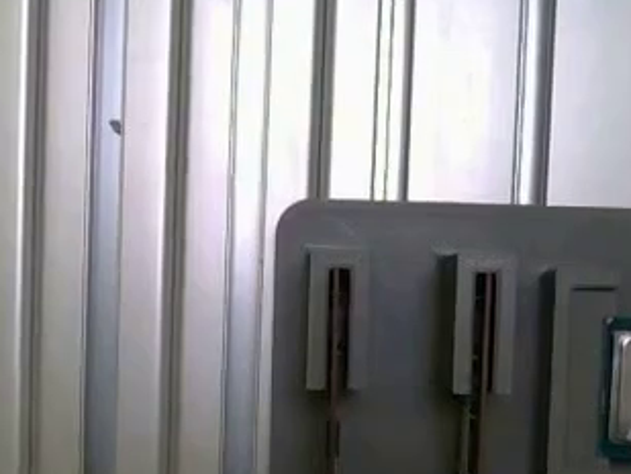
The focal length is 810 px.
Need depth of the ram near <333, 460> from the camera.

21.1 cm

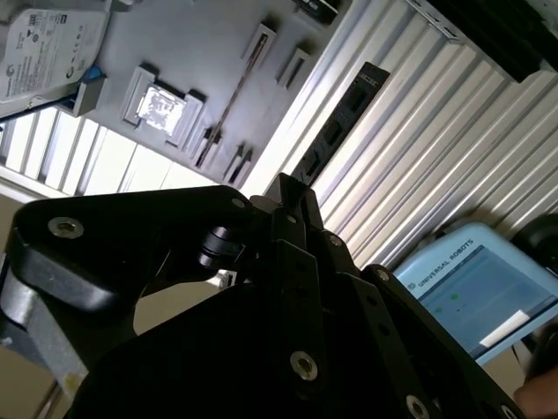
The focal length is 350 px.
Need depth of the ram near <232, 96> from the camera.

32.8 cm

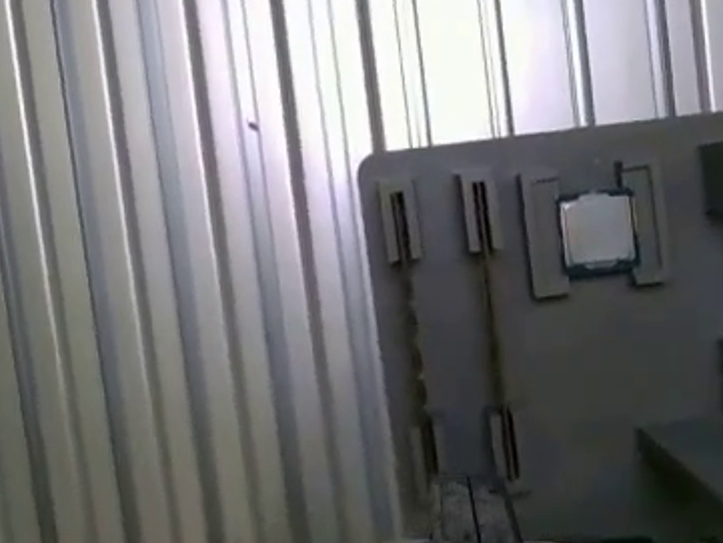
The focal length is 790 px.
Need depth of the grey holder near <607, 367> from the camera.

36.7 cm

